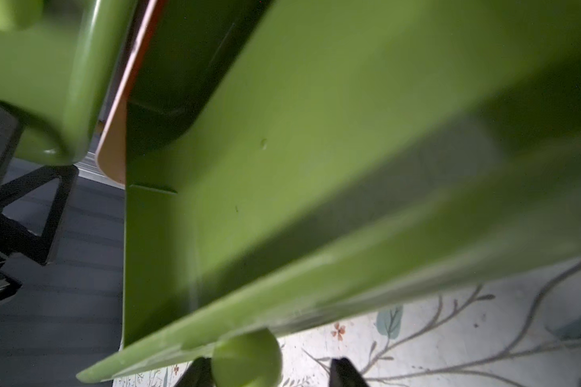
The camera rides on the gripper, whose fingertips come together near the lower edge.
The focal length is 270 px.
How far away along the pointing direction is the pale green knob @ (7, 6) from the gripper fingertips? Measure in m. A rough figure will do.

The pale green knob @ (7, 6) is 0.04 m ahead.

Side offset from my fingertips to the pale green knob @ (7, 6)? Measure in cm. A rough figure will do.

Roughly 8 cm to the left.

